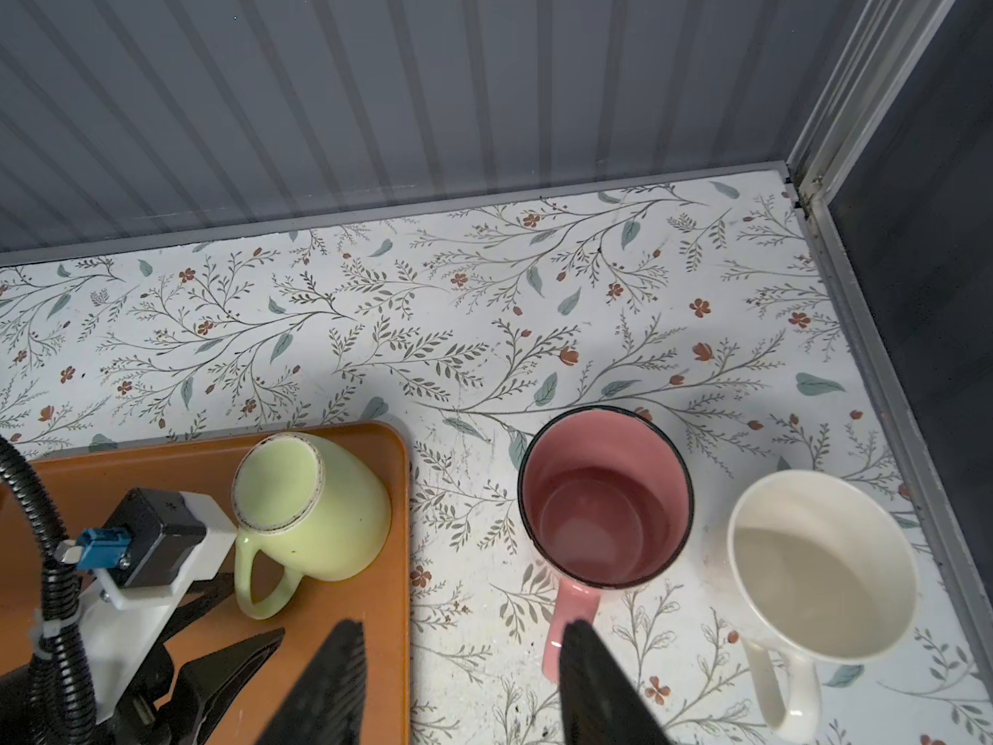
If this photo were printed on clear film and viewed from the front, would the white mug located at [782, 600] be on the left or right of the pink mug located at [602, 478]?
Answer:
right
Moving rightward in the image from the white mug located at [782, 600], is the gripper heading away from or toward the yellow-green mug located at [311, 502]?
Answer:
away from
Turned upside down, would this picture show the pink mug located at [602, 478] on the gripper's right?
Answer:
no
If a level laser beam moves upward across the image from its bottom, which of the white mug located at [782, 600] or the pink mug located at [602, 478] does it cross first?
Answer:
the white mug
Seen from the wrist camera, if the arm fetches the yellow-green mug located at [311, 502] and brings it back to the gripper's starting point, is the trip back a move to the left?
Answer:
no
